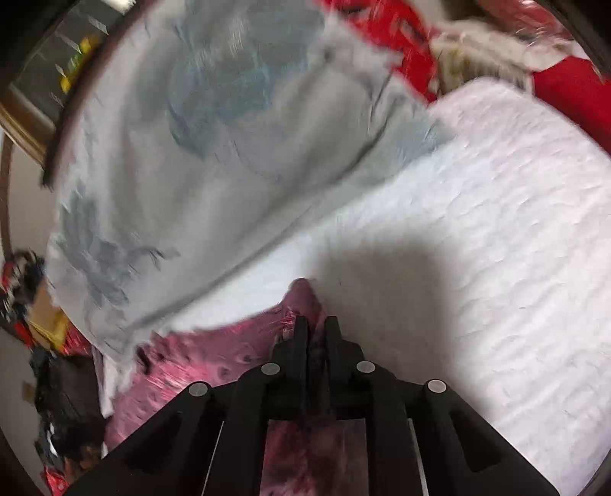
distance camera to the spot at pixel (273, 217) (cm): 18
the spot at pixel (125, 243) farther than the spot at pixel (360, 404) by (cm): 11
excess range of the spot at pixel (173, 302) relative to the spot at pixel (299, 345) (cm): 13
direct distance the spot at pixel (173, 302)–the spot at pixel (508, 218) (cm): 30
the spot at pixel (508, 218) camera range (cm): 9
